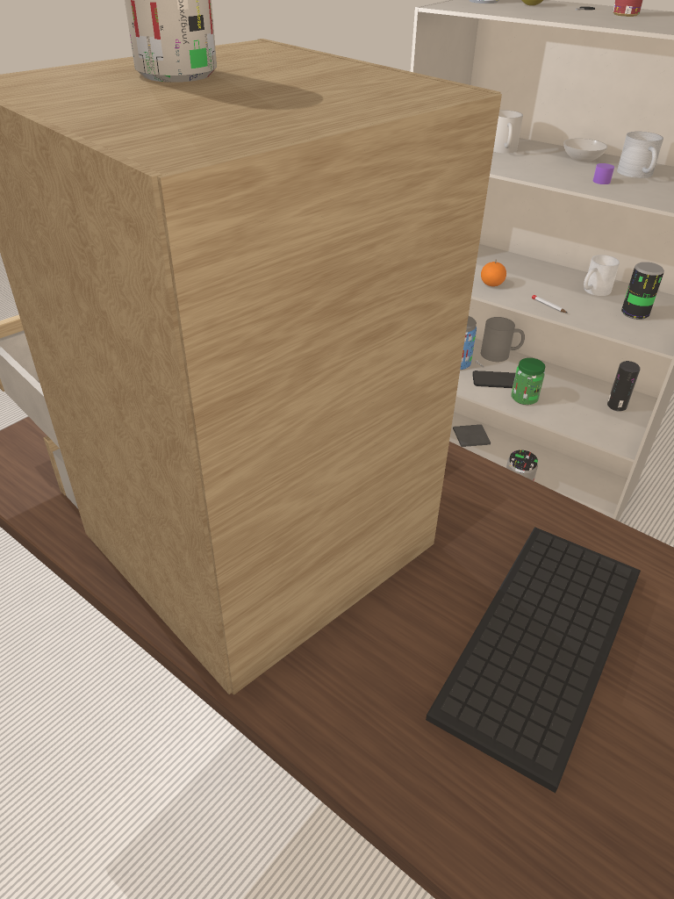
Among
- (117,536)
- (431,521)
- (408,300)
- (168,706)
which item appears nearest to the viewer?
(408,300)

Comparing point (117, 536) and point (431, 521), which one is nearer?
point (117, 536)

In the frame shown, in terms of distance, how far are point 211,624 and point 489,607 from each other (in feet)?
1.03

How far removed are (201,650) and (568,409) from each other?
4.813ft

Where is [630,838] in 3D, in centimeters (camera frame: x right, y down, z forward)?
(25.2, 33.5, 59.6)

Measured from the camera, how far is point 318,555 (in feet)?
2.23

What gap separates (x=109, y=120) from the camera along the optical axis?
462 mm

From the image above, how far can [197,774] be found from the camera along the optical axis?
142.4 centimetres

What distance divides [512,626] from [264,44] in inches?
25.53

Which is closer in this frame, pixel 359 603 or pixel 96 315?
pixel 96 315

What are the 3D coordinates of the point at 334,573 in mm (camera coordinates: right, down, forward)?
(-2, 129, 720)

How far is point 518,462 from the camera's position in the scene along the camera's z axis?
2.04 m

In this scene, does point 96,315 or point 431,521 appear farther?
point 431,521

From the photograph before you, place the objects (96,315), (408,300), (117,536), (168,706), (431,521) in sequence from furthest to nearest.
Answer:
1. (168,706)
2. (431,521)
3. (117,536)
4. (408,300)
5. (96,315)

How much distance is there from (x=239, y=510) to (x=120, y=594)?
308 millimetres

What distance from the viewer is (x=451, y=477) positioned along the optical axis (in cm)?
95.7

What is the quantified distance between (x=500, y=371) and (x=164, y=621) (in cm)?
151.5

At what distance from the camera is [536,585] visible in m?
0.79

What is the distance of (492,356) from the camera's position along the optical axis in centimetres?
208.5

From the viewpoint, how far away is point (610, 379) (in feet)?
6.60

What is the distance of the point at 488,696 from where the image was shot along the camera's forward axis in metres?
0.68

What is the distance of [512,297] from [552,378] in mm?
368

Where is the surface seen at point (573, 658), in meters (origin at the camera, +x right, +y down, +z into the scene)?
(0.244, 0.216, 0.715)
